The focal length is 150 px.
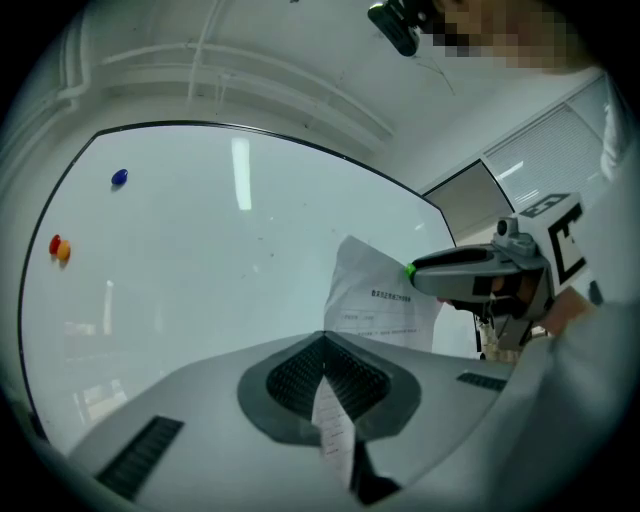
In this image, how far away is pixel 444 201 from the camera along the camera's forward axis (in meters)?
2.41

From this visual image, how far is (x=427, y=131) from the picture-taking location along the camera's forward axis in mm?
1305

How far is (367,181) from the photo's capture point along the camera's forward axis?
33.9cm

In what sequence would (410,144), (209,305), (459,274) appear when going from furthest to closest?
(410,144)
(209,305)
(459,274)

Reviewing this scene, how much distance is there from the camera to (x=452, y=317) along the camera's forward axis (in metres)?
0.34

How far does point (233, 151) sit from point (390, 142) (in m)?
2.41

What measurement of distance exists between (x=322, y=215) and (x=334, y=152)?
0.686 ft

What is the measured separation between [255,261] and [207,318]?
8.0 cm

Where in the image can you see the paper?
[375, 295]

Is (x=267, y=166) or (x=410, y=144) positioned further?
(x=410, y=144)

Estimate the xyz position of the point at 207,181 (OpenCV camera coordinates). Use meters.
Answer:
(-0.157, -0.103, 0.167)

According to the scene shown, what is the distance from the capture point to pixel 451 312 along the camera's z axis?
1.117 feet

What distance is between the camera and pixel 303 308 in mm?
172

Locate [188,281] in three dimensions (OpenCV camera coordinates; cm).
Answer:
(-13.7, 2.6, 12.5)

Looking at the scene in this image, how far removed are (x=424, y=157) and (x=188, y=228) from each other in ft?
7.20

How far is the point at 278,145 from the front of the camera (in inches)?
9.86

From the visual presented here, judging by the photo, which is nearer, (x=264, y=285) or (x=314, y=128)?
(x=264, y=285)

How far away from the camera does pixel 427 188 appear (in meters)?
1.42
